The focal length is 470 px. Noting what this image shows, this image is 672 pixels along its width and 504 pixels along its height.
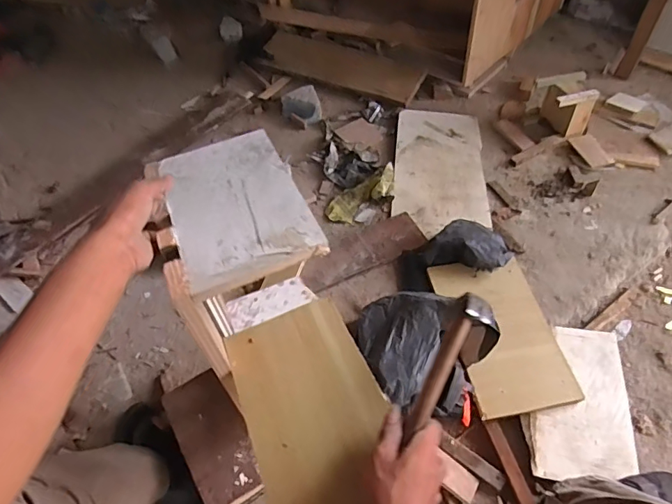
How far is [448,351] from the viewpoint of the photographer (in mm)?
510

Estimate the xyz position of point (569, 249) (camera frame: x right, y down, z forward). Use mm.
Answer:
(602, -6, 1206)

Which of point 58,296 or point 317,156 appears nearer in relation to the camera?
point 58,296

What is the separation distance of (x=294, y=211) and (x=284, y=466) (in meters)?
0.275

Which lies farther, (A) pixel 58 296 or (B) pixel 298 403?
(B) pixel 298 403

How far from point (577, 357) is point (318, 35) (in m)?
1.514

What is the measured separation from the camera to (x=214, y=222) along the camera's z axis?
1.735 ft

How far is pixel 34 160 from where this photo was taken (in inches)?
61.01

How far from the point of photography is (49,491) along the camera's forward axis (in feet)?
1.976

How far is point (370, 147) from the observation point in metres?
1.488

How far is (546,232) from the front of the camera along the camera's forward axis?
1246 mm

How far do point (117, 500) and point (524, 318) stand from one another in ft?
2.836

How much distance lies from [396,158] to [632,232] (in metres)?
0.675

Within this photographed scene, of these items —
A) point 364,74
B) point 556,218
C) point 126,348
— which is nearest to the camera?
point 126,348

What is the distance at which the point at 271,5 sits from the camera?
6.518ft

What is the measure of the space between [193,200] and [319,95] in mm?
1215

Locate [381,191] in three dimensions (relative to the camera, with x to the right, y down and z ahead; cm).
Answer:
(13.0, -17.2, 132.0)

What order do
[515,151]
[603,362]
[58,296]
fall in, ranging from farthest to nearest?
[515,151] > [603,362] > [58,296]

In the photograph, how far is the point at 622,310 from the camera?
112.2 centimetres

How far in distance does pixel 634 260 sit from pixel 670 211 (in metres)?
0.198

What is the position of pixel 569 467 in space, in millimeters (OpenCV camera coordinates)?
(451, 417, 904)

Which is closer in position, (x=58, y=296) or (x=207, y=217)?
(x=58, y=296)

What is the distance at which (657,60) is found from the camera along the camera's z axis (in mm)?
1626
